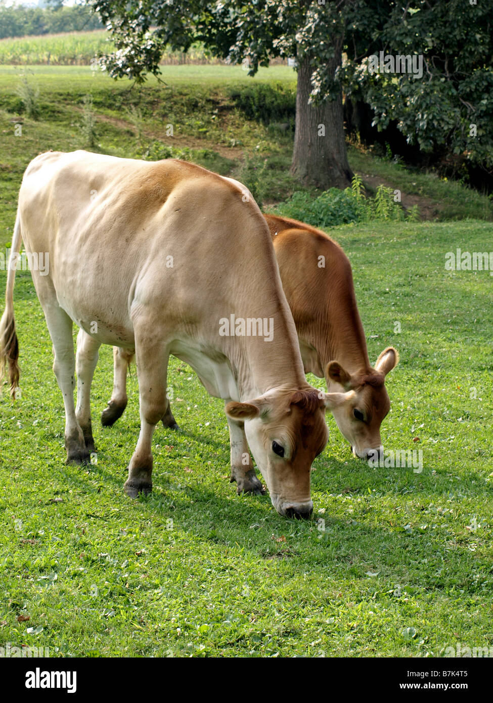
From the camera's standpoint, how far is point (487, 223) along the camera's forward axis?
19438 millimetres

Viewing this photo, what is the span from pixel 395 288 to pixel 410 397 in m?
5.26

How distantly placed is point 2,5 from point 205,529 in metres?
77.0

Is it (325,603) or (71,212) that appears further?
(71,212)

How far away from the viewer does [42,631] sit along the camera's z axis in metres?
4.10

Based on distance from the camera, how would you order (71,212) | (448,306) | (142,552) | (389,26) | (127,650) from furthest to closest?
(389,26) > (448,306) > (71,212) > (142,552) > (127,650)

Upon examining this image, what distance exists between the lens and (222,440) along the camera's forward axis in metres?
7.36

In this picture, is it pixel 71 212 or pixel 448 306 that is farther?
pixel 448 306

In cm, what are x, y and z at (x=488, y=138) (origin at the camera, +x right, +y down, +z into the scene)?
(593, -522, 1677)

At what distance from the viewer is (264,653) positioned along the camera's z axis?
397 centimetres

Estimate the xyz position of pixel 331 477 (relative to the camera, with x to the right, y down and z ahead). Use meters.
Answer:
(0.80, 1.18, 6.44)

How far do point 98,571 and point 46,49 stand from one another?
1706 inches

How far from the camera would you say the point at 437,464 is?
673 centimetres

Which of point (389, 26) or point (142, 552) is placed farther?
point (389, 26)

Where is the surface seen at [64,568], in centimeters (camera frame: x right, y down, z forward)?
(-127, 152, 479)

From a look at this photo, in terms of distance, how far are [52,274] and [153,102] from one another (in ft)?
73.9

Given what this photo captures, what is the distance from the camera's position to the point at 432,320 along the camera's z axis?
11.5 metres

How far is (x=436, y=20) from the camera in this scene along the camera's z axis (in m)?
16.3

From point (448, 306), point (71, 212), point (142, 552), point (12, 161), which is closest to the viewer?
point (142, 552)

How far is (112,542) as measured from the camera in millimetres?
5145

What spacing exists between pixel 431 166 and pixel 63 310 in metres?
23.5

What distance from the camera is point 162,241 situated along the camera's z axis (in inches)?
221

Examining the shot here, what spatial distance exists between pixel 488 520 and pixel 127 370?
13.8 feet
